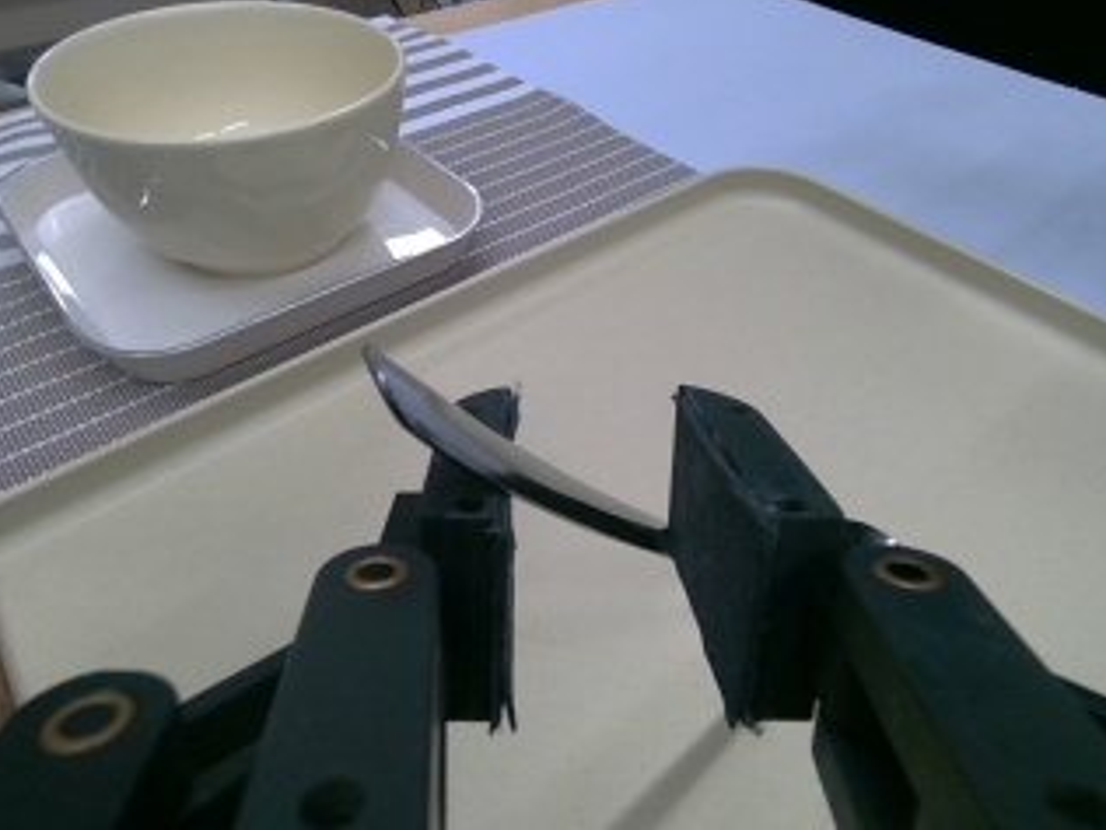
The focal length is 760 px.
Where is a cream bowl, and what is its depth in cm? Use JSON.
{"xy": [218, 106], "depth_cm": 30.1}
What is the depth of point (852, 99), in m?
0.42
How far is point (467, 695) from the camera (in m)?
0.08
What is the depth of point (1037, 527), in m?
0.21
